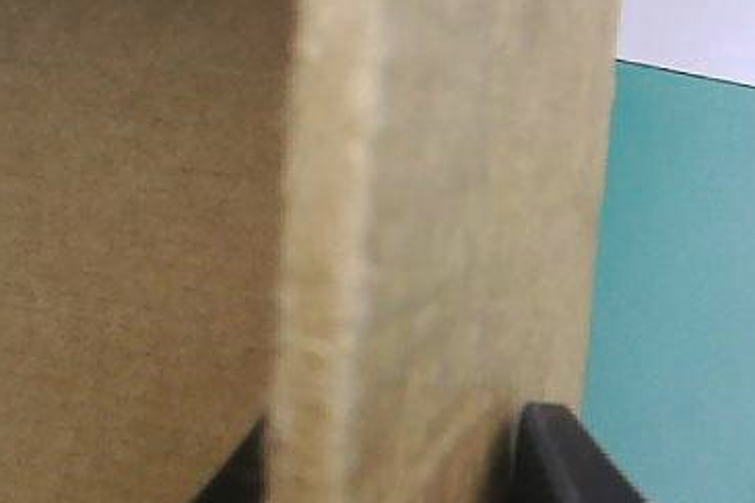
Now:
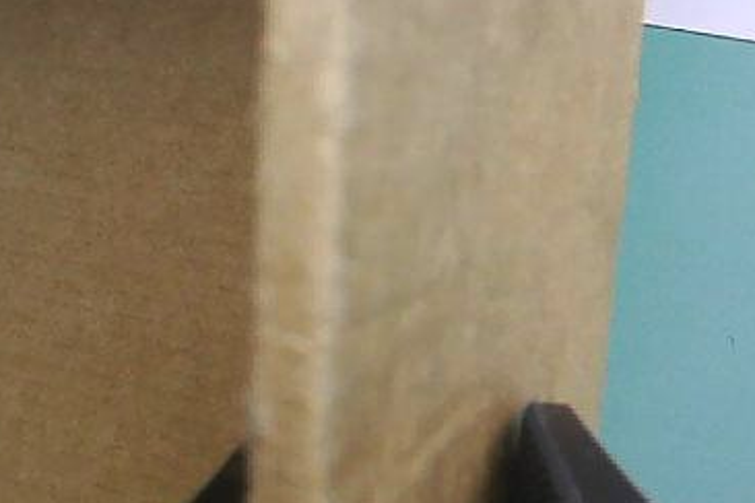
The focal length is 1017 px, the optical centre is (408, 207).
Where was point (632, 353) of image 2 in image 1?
[678, 391]
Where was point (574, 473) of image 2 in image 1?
on the gripper
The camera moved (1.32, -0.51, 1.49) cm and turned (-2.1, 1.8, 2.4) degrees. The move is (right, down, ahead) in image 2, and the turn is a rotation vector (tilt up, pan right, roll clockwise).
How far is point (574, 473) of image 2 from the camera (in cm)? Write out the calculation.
Match in image 1: it moves with the camera, so can't triangulate
Depth by eye ≈ 9.9 cm
